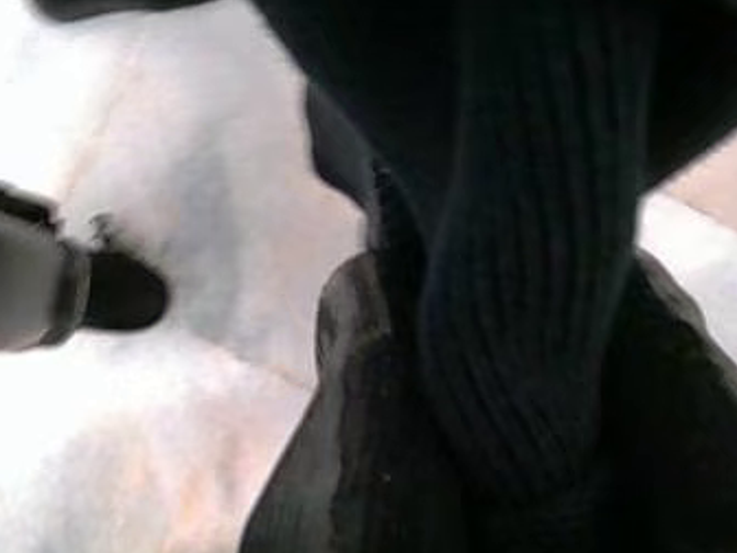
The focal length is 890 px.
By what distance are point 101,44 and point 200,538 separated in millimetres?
419

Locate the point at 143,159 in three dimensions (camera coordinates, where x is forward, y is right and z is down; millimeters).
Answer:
(731, -186, -97)

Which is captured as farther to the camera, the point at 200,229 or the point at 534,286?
the point at 200,229

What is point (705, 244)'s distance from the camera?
2.573 ft

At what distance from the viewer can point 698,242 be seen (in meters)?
0.78

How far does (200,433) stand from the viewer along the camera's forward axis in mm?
744

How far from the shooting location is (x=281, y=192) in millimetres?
743

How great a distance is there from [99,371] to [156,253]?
10.9 cm

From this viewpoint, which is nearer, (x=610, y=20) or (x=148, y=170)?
(x=610, y=20)

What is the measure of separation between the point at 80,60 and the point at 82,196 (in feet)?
0.36

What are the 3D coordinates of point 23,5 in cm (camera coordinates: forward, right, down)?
(71.9, -28.0, -22.0)

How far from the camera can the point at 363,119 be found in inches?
2.50

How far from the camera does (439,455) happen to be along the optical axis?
6.1 centimetres

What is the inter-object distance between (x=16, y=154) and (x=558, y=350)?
2.411ft

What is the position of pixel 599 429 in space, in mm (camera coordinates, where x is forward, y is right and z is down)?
(66, 18, 12)

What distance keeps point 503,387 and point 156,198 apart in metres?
0.70

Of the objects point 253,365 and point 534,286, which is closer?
point 534,286

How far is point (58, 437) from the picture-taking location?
2.400ft

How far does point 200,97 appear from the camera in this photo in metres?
0.73

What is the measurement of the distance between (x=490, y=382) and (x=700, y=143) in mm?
22

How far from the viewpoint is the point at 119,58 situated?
0.73 meters
